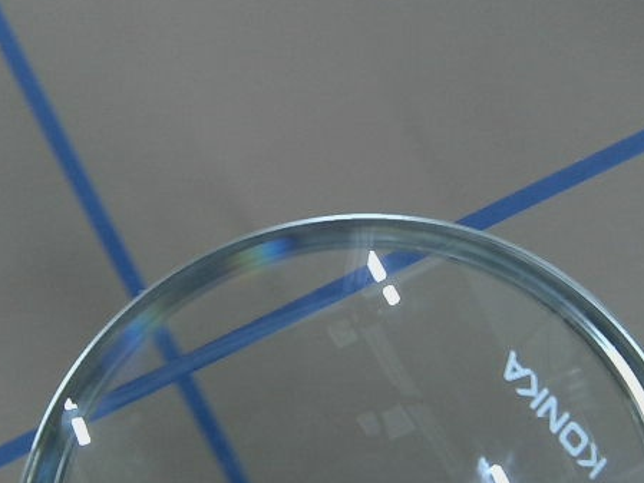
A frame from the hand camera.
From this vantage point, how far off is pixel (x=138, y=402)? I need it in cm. 34.3cm or so.
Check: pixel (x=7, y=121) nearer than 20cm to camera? No
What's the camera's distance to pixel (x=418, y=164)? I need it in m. 0.338m or so.
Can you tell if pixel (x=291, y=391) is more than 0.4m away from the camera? No
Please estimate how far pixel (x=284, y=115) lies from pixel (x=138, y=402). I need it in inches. Best guess: 6.5in.
